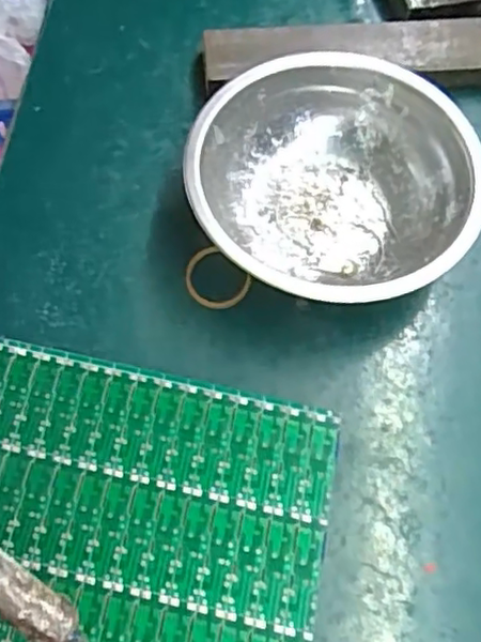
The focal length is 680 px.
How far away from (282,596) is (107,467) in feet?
0.27

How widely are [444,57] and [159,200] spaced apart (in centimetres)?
16.6

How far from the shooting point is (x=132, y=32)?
36.7 centimetres

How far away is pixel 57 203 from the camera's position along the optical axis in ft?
1.08

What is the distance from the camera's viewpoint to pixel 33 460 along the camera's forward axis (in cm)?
27.1

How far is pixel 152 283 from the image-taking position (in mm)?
318

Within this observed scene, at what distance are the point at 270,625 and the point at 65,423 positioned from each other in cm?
11.0

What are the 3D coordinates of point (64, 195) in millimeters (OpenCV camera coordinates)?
(-88, -63, 330)

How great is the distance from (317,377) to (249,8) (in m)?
0.22

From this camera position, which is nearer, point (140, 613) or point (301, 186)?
point (140, 613)

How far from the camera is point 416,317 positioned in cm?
32.0

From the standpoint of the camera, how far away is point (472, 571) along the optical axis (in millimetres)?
283

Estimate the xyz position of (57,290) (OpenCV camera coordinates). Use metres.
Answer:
(-0.087, -0.014, 0.313)

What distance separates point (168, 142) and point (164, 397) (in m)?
0.14

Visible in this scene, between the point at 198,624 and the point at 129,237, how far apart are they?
0.17m

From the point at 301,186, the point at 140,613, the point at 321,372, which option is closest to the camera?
the point at 140,613

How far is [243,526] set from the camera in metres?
0.27

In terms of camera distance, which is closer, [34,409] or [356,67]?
[34,409]

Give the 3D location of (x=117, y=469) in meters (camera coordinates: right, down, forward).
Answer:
(-0.050, 0.059, 0.273)

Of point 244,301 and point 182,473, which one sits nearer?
point 182,473

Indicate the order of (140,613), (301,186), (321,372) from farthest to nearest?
(301,186) → (321,372) → (140,613)

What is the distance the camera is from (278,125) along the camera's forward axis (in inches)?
13.35

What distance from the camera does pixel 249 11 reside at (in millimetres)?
382
